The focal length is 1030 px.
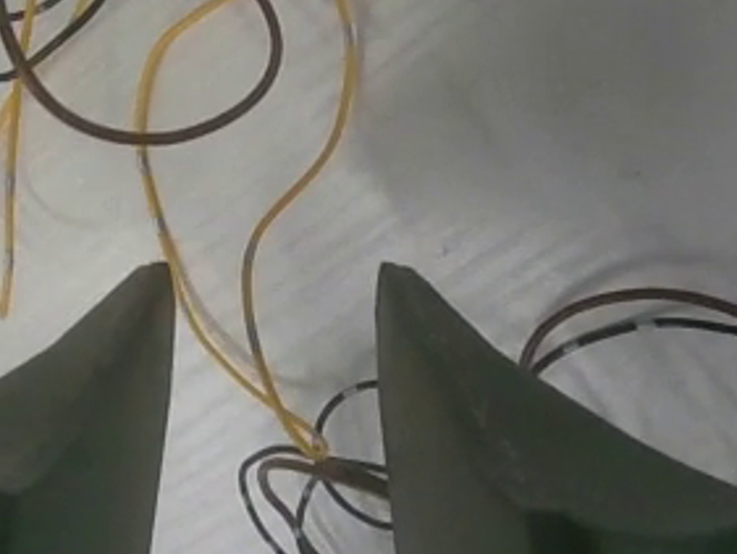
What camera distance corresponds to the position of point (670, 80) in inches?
6.27

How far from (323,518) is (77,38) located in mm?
107

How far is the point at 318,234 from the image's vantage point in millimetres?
188

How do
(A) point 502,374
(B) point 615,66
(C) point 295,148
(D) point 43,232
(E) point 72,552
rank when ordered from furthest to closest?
(D) point 43,232 → (C) point 295,148 → (B) point 615,66 → (A) point 502,374 → (E) point 72,552

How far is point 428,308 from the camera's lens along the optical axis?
12.8 cm

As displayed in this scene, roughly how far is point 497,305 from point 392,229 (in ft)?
0.074

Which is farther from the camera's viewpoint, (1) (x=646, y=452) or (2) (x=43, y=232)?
(2) (x=43, y=232)

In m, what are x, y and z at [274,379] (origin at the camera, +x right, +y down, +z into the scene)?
(-0.019, 0.020, 0.203)

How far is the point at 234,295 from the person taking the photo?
19.9 cm

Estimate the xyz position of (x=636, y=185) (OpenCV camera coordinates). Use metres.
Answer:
(0.042, -0.015, 0.167)

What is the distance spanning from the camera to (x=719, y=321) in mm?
171

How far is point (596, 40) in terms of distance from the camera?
16.0cm

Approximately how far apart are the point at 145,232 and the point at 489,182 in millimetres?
70

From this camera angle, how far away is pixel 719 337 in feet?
0.565

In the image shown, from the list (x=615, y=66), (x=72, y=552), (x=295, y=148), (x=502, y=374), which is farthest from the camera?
(x=295, y=148)

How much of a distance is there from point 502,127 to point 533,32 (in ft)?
0.054

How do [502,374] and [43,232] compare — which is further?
[43,232]

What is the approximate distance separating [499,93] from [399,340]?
0.188 ft

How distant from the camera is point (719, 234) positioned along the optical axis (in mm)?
166

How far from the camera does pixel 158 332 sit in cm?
13.2

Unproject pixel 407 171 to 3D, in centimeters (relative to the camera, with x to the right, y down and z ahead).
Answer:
(0.7, -1.8, 17.8)

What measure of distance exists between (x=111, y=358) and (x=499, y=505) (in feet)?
0.159

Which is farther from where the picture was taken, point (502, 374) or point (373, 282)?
point (373, 282)
